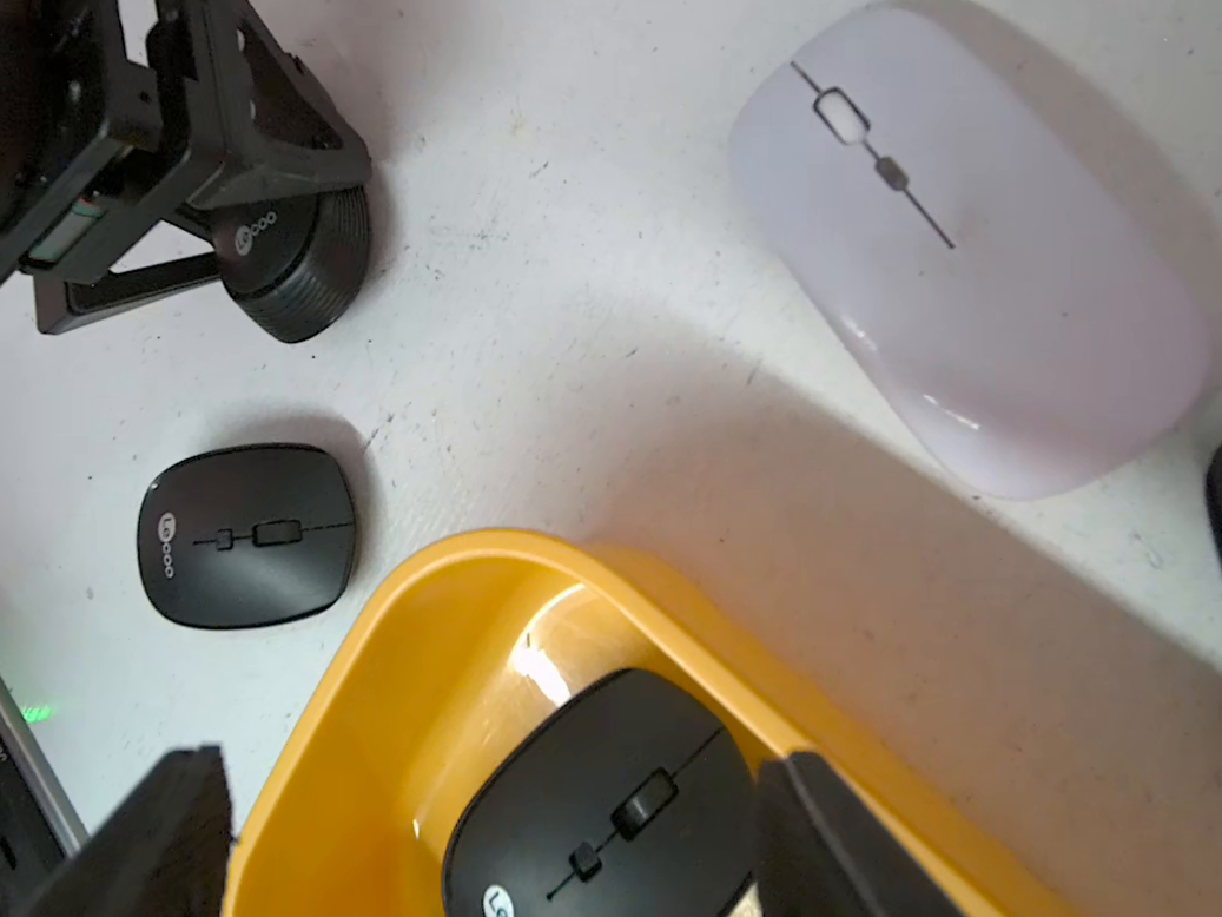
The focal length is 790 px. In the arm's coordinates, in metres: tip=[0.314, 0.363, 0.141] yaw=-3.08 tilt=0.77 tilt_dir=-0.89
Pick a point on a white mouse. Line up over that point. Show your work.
White mouse: at (1026, 331)
Where the gripper would land: (680, 677)
Gap right in the picture: about 0.064 m
Gap up in the picture: about 0.066 m
Picture right, in the arm's axes = (cos(yaw), sin(yaw)) = (cos(-3.08), sin(-3.08)) = (-0.998, -0.062)
Picture up, in the arm's axes = (-sin(yaw), cos(yaw)) = (0.062, -0.998)
Move = gap right * picture right + gap up * picture up = 0.064 * (-0.998, -0.062) + 0.066 * (0.062, -0.998) = (-0.060, -0.070) m
Goal = tip + move = (0.314, 0.363) + (-0.060, -0.070) = (0.254, 0.293) m
Length of the move = sqrt((-0.060)^2 + (-0.070)^2) = 0.092 m
Lined up before the move (within 0.02 m)? 0.092 >= 0.02, so no
